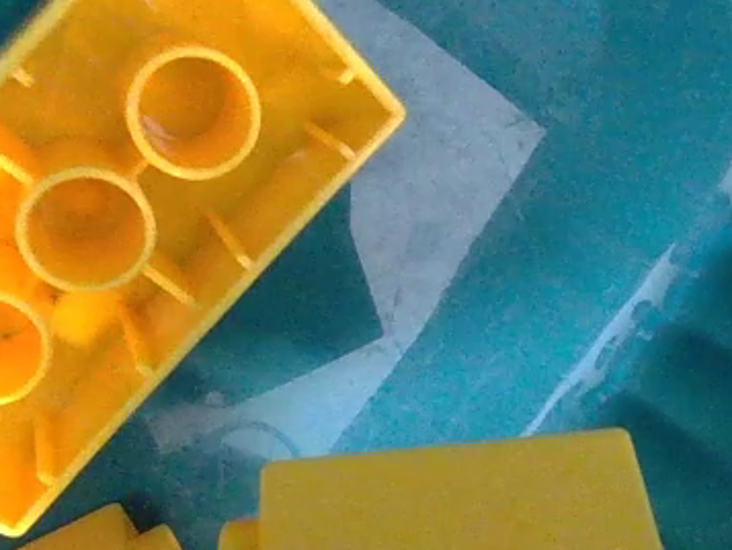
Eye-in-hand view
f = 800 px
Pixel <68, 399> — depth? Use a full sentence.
Along the camera's viewing axis, pixel <68, 399> is 3.7 inches out.
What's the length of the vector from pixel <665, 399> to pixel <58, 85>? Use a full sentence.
The straight-line distance between pixel <665, 399> and pixel <58, 85> is 4.1 inches.
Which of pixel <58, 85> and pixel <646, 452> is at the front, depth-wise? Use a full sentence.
Of pixel <58, 85> and pixel <646, 452>, the lower depth value goes to pixel <58, 85>.
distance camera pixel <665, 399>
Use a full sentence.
Seen from the camera, pixel <665, 399> lies at a depth of 5.2 inches.
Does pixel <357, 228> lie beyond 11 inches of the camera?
No.
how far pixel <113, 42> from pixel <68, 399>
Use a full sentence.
Taking depth into account, pixel <113, 42> and pixel <68, 399> are 1.6 inches apart.
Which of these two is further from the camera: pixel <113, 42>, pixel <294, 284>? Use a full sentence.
Of pixel <113, 42> and pixel <294, 284>, the camera is farther from pixel <294, 284>.
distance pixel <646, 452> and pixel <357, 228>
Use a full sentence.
Going straight from pixel <646, 452> to pixel <357, 228> covers 2.5 inches.
